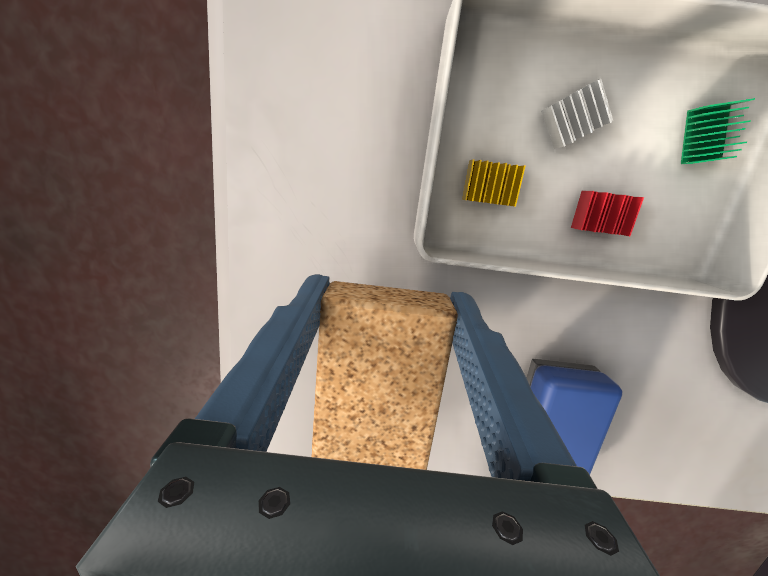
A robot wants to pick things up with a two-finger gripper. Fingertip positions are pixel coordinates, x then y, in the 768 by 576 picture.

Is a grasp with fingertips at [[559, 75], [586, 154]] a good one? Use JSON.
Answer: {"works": true}

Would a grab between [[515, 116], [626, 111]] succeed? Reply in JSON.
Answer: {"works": true}

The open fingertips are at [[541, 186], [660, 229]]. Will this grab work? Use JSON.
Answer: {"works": true}

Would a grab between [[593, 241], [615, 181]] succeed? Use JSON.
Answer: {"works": true}

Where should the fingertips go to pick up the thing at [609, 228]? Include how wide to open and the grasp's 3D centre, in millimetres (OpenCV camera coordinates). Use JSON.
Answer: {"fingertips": [[540, 194], [661, 222]], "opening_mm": 77, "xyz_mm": [130, -47, 194]}

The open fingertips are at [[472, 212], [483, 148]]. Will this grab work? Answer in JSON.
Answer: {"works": true}

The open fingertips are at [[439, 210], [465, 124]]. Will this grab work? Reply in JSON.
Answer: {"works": false, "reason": "slips"}

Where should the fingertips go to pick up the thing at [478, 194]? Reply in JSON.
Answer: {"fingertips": [[480, 221], [498, 141]]}

